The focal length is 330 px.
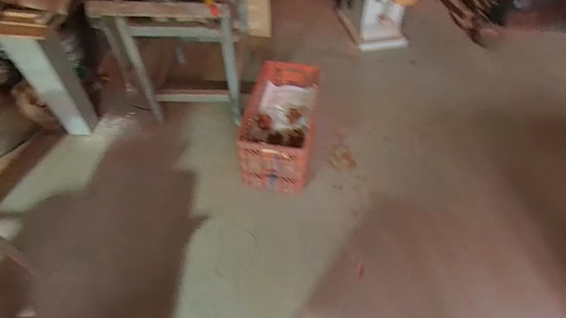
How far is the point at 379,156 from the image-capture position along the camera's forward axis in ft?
6.22

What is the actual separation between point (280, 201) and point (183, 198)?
476 millimetres

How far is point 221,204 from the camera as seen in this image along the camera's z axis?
1629 mm

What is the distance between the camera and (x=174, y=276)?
1444 millimetres

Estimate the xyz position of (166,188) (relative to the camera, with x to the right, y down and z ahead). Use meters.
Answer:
(-0.575, 0.147, 1.671)

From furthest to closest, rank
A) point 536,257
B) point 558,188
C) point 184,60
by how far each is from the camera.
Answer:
point 184,60 > point 558,188 > point 536,257

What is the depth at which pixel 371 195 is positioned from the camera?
5.482ft

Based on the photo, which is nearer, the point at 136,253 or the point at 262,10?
the point at 136,253

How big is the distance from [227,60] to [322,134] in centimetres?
68.5

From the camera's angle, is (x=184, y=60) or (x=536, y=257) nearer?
(x=536, y=257)

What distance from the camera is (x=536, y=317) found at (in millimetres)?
1323

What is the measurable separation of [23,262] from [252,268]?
3.232 feet

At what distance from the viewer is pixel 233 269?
4.834ft

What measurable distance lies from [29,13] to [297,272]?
1515mm

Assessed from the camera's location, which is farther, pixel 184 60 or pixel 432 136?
pixel 184 60

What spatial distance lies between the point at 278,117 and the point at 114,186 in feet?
3.05

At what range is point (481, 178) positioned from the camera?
1693mm

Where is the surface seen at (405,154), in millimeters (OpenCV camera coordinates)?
(689, -27, 1863)

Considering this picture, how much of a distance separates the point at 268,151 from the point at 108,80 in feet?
3.68

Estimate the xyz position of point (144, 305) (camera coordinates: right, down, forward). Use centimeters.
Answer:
(-57.2, 60.4, 139.5)

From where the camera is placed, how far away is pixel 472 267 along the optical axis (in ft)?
4.67

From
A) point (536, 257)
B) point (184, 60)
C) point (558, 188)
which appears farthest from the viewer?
point (184, 60)

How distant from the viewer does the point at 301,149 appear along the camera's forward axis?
5.106 ft
